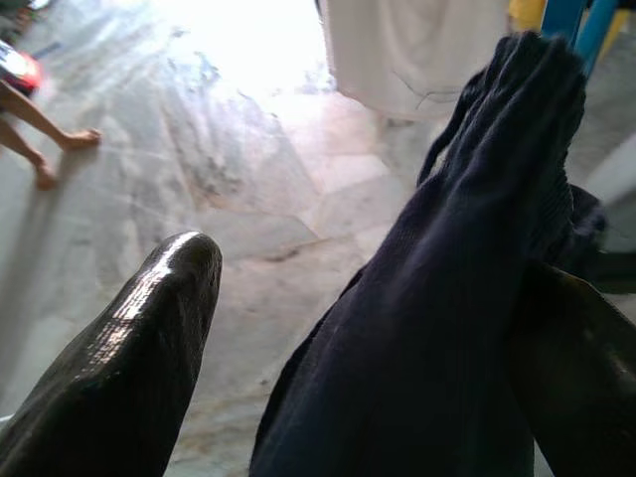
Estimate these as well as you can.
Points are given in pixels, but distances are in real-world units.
Distance from the spot at pixel (593, 340) to the spot at pixel (379, 190)? Answer in a sentence. Answer: The spot at pixel (379, 190) and the spot at pixel (593, 340) are 915 mm apart.
depth from camera for the spot at pixel (311, 114)
Answer in a sentence. Answer: The spot at pixel (311, 114) sits 1133 mm from the camera.
Distance from the spot at pixel (268, 144) to the spot at pixel (311, 114)? Answer in a sentence. Answer: A string stretched from the spot at pixel (311, 114) to the spot at pixel (268, 144) would measure 147 mm.
How far is the spot at pixel (259, 301) to the spot at pixel (226, 153)? Answer in a sentence. Answer: Measured in 3D, the distance from the spot at pixel (259, 301) to the spot at pixel (226, 153) is 468 mm.
the depth at the spot at pixel (259, 301)? Answer in a sentence. Answer: The distance between the lens and the spot at pixel (259, 301) is 920 mm.
For the spot at pixel (379, 190) and the spot at pixel (268, 144), which is farther from the camera? Answer in a sentence. Answer: Of the spot at pixel (379, 190) and the spot at pixel (268, 144), the one sitting further away is the spot at pixel (268, 144).
What distance is the spot at pixel (250, 144) from the camera at? Answer in a sentence. Answer: The depth at the spot at pixel (250, 144) is 1141 mm.
